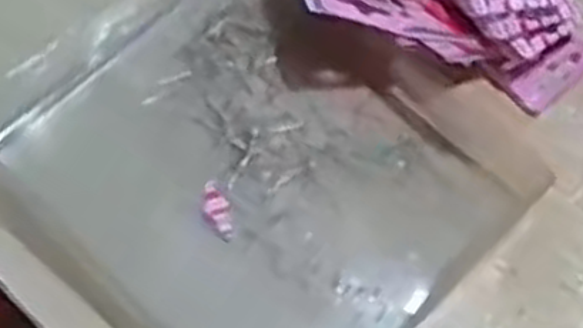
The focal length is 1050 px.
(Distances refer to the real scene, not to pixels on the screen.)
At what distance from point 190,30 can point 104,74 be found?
0.05 m

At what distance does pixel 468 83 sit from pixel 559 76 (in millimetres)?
45

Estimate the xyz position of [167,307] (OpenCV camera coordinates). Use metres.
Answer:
(-0.056, 0.065, 0.472)

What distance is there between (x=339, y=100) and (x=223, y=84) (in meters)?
0.06

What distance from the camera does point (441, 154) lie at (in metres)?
0.50

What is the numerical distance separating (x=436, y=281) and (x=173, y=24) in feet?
0.60

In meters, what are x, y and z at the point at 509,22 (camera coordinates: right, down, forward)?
(0.100, -0.065, 0.478)

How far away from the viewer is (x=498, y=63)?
20.05 inches

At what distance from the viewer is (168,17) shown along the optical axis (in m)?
0.53

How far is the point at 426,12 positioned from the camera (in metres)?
0.50

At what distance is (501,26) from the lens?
0.48 m

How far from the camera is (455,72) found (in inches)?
20.22

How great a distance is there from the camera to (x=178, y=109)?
50.6 cm

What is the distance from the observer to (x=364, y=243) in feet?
1.58

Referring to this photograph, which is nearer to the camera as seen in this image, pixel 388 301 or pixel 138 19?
pixel 388 301

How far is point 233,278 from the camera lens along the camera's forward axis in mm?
477

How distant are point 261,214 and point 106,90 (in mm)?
99

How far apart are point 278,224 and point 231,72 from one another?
0.272 ft

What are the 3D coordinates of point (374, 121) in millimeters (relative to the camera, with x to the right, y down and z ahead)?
(40, -20, 509)

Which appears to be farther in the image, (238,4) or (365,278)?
(238,4)
